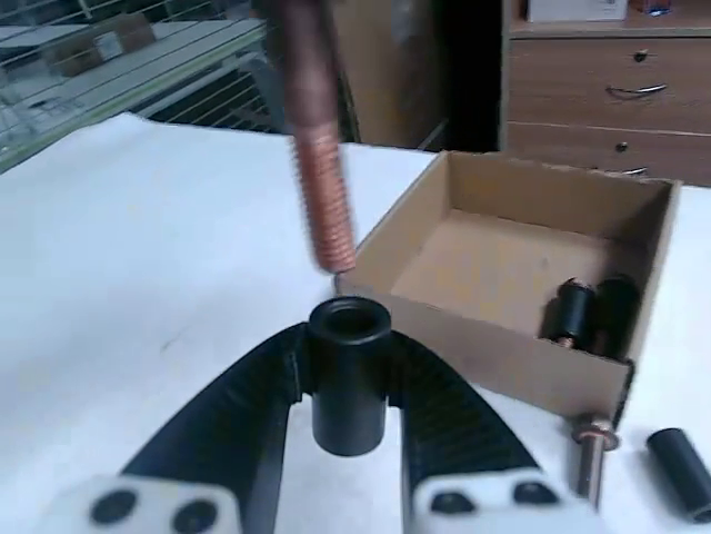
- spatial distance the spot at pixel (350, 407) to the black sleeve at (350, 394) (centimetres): 0.5
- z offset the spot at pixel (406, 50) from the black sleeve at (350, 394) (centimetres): 114.1
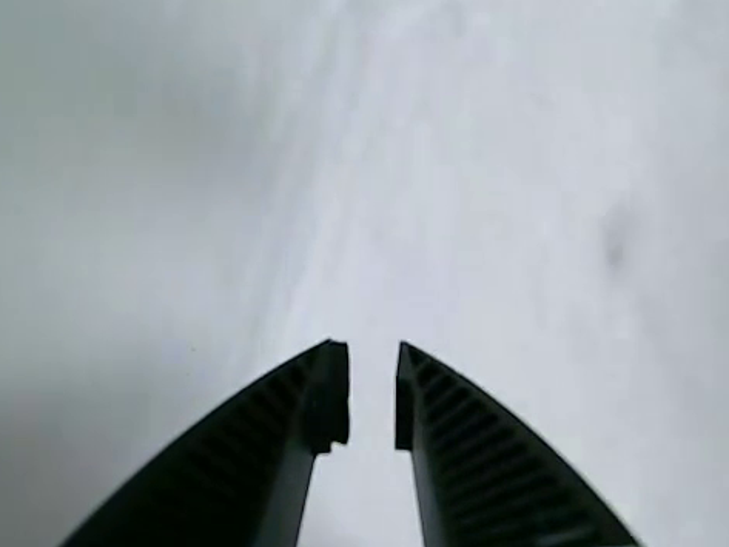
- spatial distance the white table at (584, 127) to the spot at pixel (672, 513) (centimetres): 10.8
